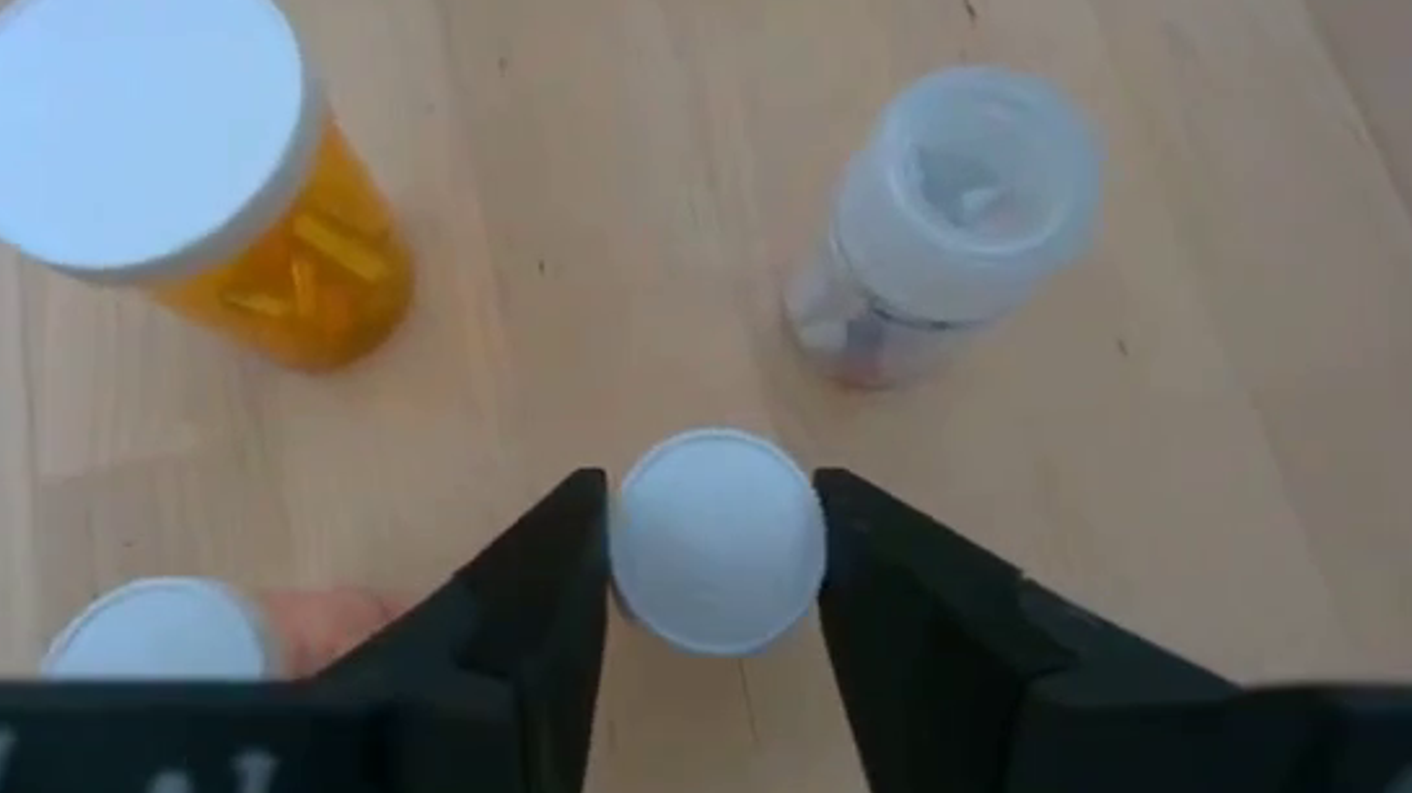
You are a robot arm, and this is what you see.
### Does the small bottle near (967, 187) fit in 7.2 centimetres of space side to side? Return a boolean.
true

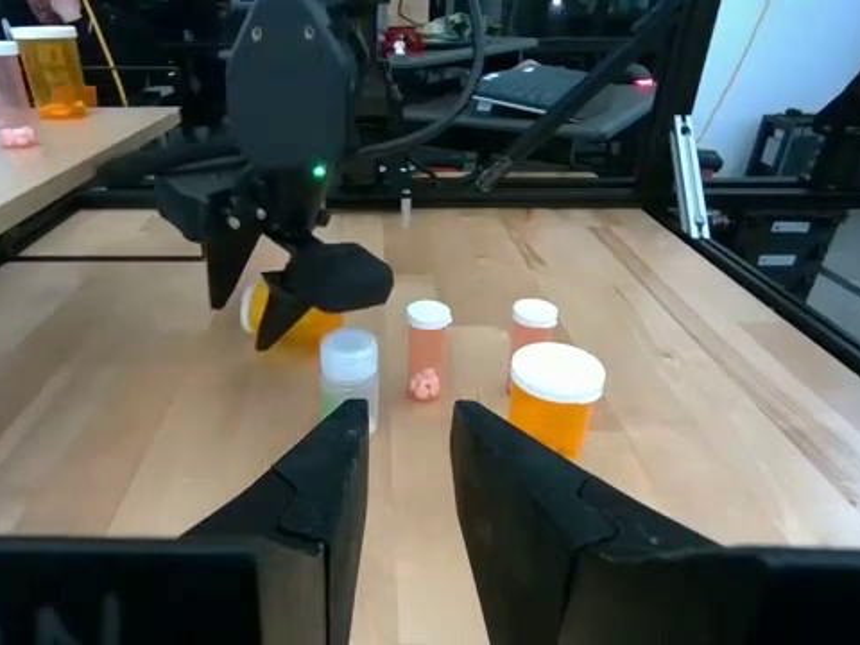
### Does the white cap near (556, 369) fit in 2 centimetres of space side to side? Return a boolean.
false

